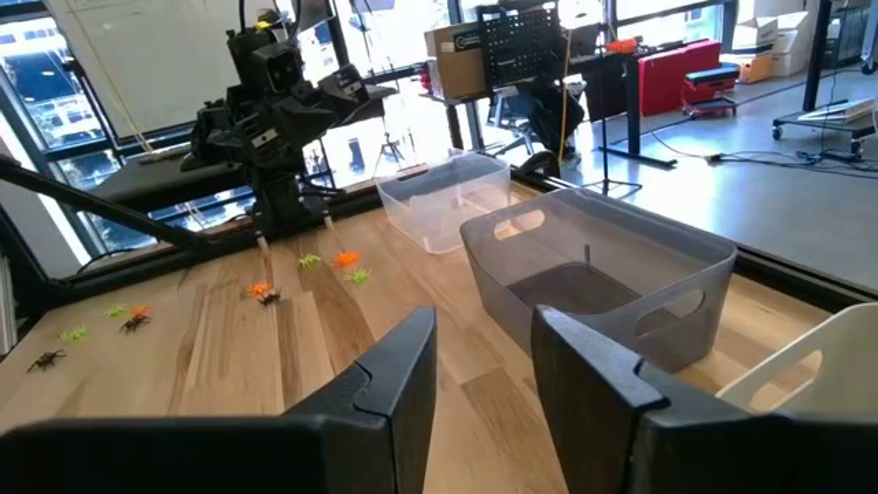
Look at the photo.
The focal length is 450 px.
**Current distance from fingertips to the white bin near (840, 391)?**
approx. 0.250 m

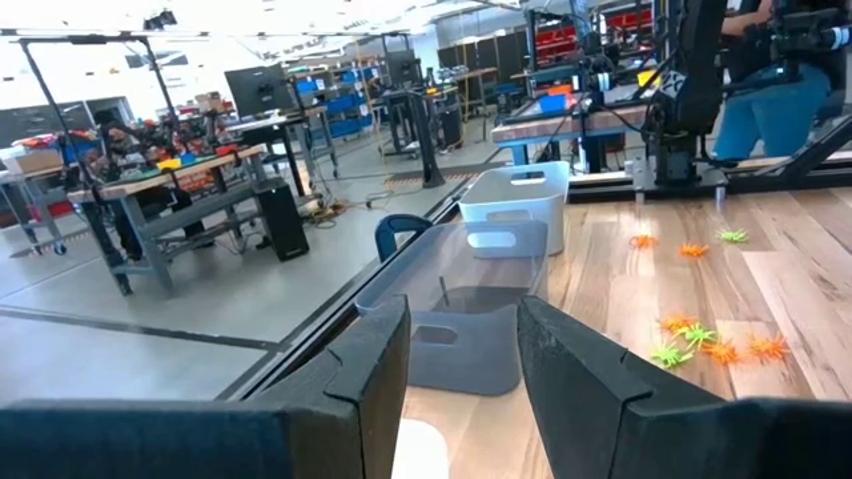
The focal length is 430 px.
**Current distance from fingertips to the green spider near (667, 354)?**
approx. 0.311 m

